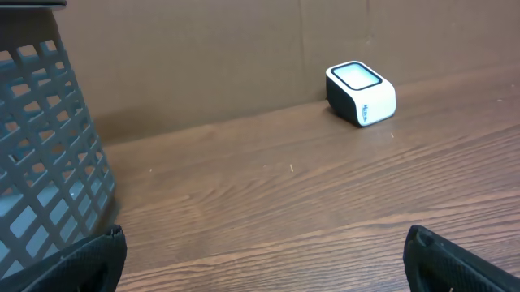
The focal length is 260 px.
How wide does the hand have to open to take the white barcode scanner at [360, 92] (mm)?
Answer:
118 mm
